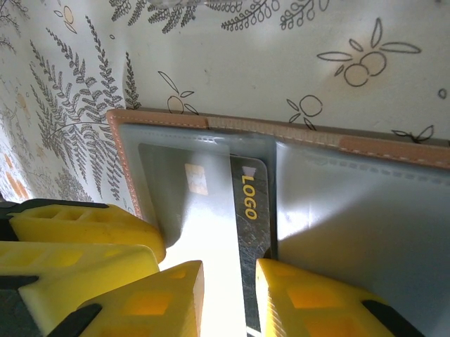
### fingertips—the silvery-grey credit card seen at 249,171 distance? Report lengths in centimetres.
The silvery-grey credit card seen at 249,171 is 3.7 centimetres away.

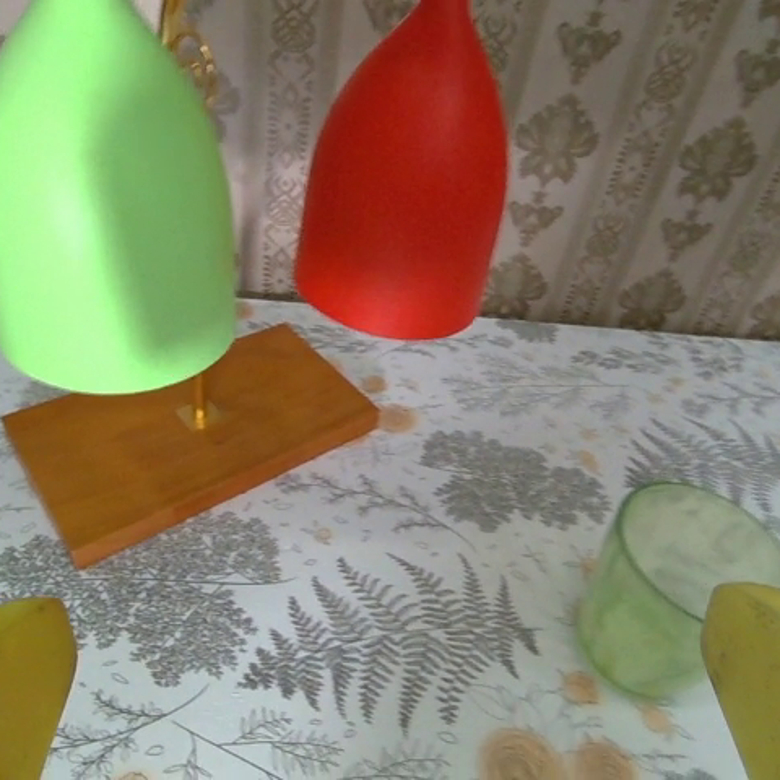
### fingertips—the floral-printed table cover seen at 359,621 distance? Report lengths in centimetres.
The floral-printed table cover seen at 359,621 is 26.2 centimetres away.

